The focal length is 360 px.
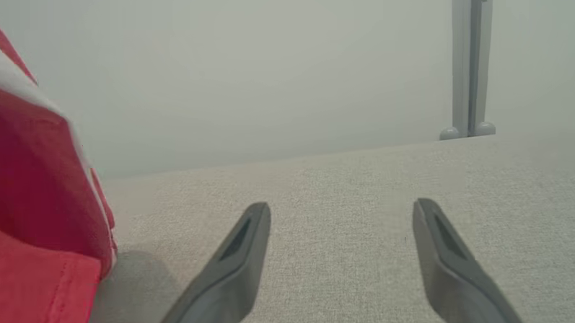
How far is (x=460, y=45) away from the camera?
59.8 centimetres

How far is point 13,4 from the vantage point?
0.714 meters

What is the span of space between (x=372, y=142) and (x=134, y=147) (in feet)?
1.727

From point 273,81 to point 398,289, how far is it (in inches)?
20.71

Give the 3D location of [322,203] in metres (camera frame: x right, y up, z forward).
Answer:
(0.035, -0.041, 0.350)

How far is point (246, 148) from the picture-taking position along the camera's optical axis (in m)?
0.791

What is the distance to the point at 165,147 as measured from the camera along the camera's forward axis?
32.60 inches

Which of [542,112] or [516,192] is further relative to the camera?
[542,112]

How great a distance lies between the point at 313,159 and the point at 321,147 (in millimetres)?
322

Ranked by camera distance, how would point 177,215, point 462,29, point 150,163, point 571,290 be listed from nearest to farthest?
1. point 571,290
2. point 177,215
3. point 462,29
4. point 150,163

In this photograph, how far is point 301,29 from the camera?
63.7 cm

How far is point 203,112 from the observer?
76.5cm

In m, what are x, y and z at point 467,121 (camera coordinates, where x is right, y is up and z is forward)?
(0.359, 0.080, 0.670)

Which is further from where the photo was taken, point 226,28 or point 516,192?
point 226,28

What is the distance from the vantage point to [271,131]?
2.487 feet

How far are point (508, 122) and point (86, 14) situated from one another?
835 mm

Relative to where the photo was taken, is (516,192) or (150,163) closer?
(516,192)

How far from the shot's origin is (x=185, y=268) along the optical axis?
0.314 meters

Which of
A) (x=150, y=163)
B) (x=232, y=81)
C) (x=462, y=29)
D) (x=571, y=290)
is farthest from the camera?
(x=150, y=163)

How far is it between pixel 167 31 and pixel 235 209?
459 millimetres

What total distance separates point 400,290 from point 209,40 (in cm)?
58.3

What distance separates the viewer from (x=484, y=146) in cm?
38.0

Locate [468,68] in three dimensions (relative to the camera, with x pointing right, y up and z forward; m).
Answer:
(0.334, 0.173, 0.616)
